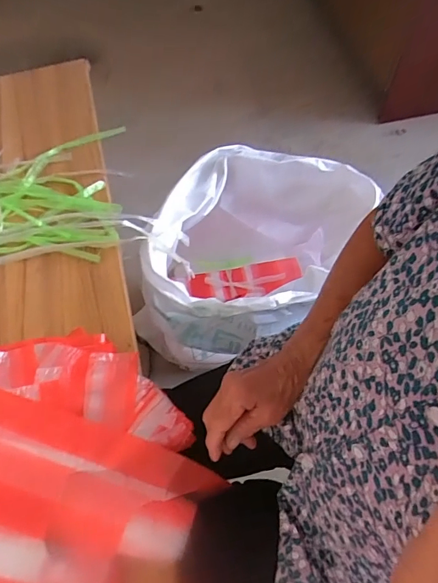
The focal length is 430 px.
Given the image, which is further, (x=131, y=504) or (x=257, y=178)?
(x=257, y=178)

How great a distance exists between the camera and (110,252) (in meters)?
0.557

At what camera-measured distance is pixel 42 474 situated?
0.388 metres

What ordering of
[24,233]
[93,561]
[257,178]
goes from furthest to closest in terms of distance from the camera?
[257,178]
[24,233]
[93,561]

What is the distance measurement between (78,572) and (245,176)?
58.4 centimetres

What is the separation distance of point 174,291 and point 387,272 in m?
0.314

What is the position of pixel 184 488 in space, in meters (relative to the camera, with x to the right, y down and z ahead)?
(-0.033, 0.186, 0.404)

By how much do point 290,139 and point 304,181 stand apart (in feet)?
1.427

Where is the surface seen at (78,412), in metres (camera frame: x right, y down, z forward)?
(-0.139, 0.120, 0.422)

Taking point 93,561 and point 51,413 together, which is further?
point 51,413

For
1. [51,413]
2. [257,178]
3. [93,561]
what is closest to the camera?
[93,561]

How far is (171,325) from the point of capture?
0.640m

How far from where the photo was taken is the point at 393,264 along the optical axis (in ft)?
1.130

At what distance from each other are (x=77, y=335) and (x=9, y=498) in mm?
177

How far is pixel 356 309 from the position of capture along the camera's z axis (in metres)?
0.374

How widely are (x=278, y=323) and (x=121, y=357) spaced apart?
25.6 centimetres

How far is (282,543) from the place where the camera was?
416 millimetres

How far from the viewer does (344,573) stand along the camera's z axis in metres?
0.386

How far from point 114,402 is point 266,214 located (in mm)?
482

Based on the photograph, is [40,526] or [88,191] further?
[88,191]

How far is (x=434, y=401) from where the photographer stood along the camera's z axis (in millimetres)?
262

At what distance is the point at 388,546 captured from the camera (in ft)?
1.017

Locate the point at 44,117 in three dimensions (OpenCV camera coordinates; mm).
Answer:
(-321, -320, 786)
